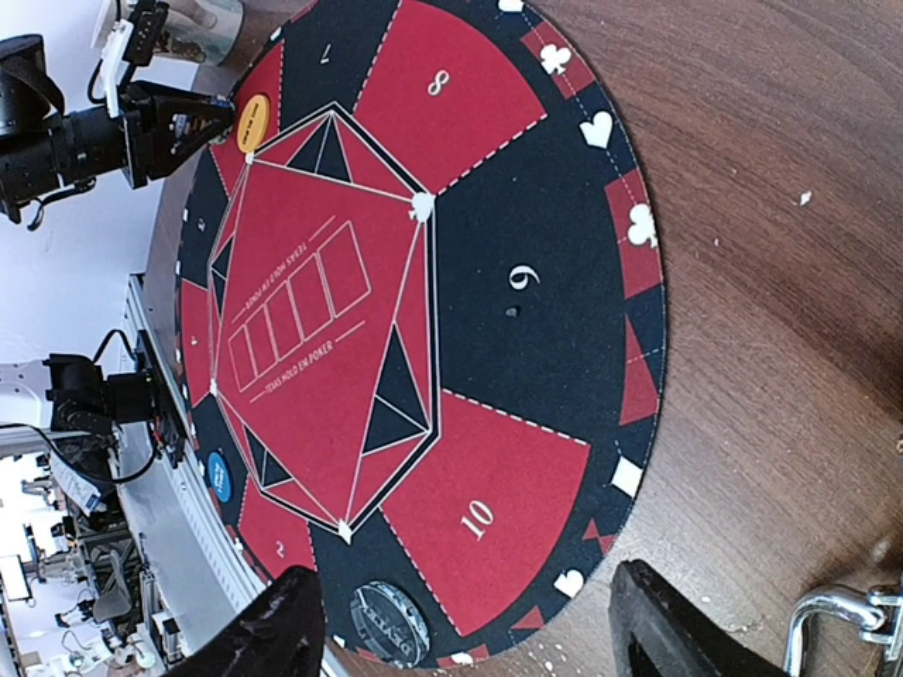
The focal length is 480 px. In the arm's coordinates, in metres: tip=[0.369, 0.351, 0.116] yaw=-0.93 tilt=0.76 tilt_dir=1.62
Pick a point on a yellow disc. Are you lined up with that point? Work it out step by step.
Yellow disc: pixel (256, 116)
Spot straight below the gripper: (626, 473)
Error right in the image ≈ -0.275 m
Error up in the image ≈ 0.229 m
Image right, in the arm's axes = (cos(yaw), sin(yaw)) = (cos(-0.93), sin(-0.93)) = (0.598, -0.802)
Image up, in the arm's axes = (-sin(yaw), cos(yaw)) = (0.802, 0.598)
Move = error right × image right + error up × image up = -0.275 × (0.598, -0.802) + 0.229 × (0.802, 0.598) = (0.019, 0.357) m
New position = tip + move = (0.369, 0.351) + (0.019, 0.357) = (0.388, 0.708) m
Length of the move = √(0.019² + 0.357²) = 0.358 m
Lined up (within 0.02 m)? 0.358 ≥ 0.02, so no
